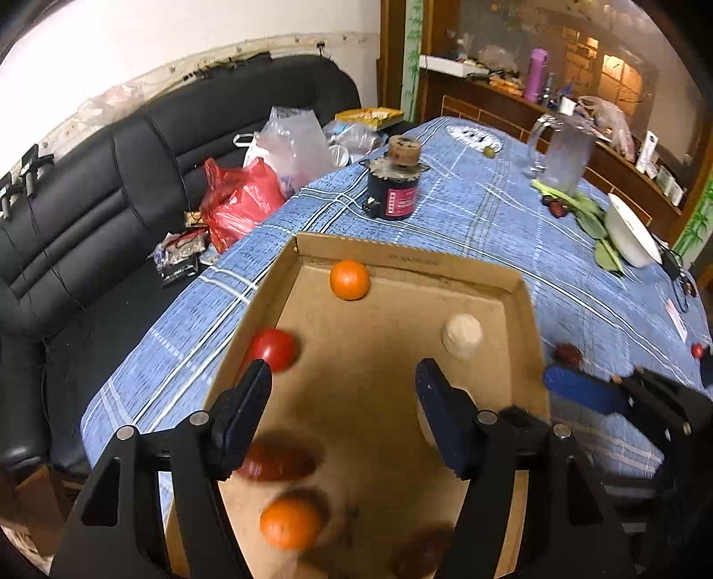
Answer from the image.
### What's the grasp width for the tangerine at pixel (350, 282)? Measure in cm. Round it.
Roughly 3 centimeters.

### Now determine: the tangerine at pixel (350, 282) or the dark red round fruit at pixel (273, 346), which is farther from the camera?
The tangerine.

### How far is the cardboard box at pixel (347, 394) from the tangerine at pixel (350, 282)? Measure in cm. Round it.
Roughly 8 centimeters.

